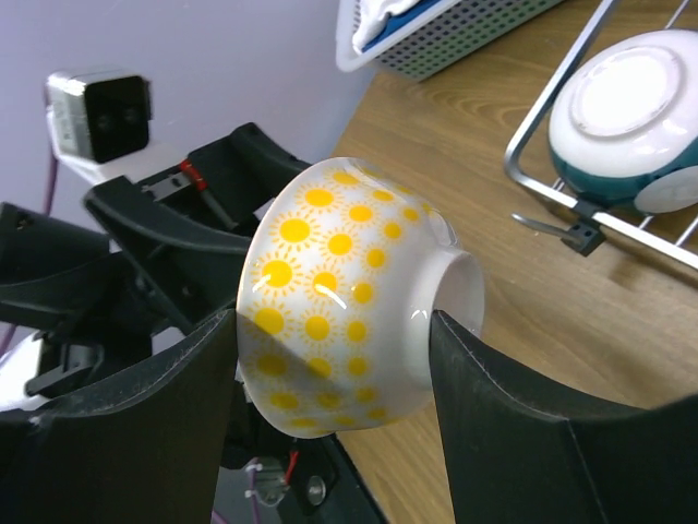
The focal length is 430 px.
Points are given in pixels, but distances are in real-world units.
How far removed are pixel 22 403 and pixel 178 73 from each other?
0.43m

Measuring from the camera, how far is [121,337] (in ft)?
0.98

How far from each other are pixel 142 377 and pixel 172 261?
11.9cm

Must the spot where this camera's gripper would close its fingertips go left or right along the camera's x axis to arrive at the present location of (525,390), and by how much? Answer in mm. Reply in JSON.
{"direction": "right", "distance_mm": 38}

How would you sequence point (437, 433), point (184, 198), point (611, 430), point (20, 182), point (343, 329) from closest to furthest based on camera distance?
point (611, 430) < point (343, 329) < point (184, 198) < point (437, 433) < point (20, 182)

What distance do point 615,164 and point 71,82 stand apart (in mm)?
294

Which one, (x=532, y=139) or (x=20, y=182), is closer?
(x=532, y=139)

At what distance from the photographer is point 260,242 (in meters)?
0.14

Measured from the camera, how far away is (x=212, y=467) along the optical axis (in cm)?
11.4

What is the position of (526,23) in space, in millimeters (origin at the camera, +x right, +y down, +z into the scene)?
(185, -255, 449)

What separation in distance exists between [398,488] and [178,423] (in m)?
0.38

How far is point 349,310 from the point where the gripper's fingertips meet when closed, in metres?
0.01

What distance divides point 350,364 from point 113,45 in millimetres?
549

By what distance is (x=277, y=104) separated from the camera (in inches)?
24.90

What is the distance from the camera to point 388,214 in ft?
0.49

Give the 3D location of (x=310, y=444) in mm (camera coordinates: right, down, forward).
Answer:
(-49, 212, 502)

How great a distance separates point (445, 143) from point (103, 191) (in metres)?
0.39

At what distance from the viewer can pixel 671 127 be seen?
230mm

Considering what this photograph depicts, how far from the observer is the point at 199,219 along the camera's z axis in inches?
9.41

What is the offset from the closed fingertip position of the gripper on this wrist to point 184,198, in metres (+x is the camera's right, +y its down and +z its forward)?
(-0.084, -0.055, 0.082)

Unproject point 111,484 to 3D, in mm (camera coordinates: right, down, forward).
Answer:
(-38, 35, 68)

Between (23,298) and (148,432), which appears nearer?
(148,432)

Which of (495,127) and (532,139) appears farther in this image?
(495,127)

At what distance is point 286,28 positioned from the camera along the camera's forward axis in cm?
58.8

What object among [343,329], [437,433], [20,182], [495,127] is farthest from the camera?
[20,182]

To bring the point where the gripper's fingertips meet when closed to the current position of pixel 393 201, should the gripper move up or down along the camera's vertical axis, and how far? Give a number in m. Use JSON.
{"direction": "up", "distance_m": 0.043}

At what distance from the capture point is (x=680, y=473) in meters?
0.04
